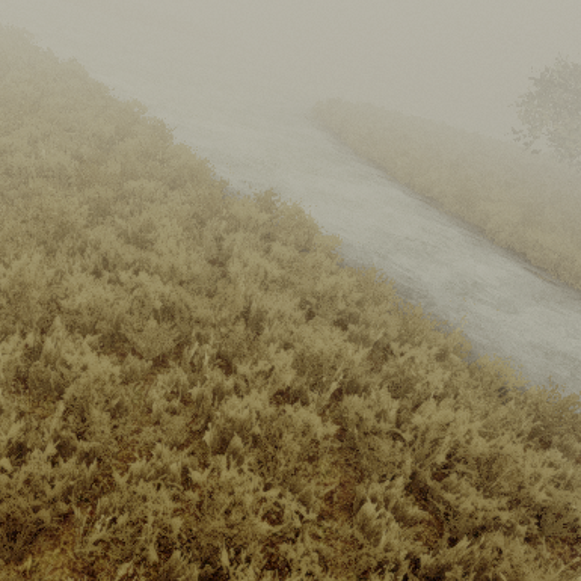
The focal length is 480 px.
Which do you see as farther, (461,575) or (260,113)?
(260,113)

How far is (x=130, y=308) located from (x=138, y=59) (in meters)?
25.1

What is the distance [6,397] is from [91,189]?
3779 mm

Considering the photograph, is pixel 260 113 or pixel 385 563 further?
pixel 260 113

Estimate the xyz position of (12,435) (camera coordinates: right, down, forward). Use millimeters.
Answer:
(-1811, 945, 3011)

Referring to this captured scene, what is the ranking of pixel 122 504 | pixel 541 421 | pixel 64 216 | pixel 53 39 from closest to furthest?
pixel 122 504, pixel 541 421, pixel 64 216, pixel 53 39

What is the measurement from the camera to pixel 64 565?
2.90 metres

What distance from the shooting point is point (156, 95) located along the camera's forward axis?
723 inches

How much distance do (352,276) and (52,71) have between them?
1134 centimetres

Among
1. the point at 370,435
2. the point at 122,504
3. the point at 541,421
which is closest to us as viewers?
the point at 122,504

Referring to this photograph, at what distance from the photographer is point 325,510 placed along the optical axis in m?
3.88

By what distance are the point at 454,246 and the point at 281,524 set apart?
9524mm

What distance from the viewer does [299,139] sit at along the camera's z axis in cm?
1819

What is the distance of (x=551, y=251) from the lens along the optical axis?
1202 centimetres

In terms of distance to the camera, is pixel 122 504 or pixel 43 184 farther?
pixel 43 184

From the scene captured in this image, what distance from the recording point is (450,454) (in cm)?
496

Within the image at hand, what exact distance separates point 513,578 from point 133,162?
800 centimetres

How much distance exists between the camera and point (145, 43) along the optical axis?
34166 mm

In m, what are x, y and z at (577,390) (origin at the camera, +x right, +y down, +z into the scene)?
(4.17, 1.47, 7.18)

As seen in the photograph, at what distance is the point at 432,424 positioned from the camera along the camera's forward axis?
14.8ft

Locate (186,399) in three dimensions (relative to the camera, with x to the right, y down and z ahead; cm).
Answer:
(-100, 104, 452)

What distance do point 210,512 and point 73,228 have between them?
4328mm
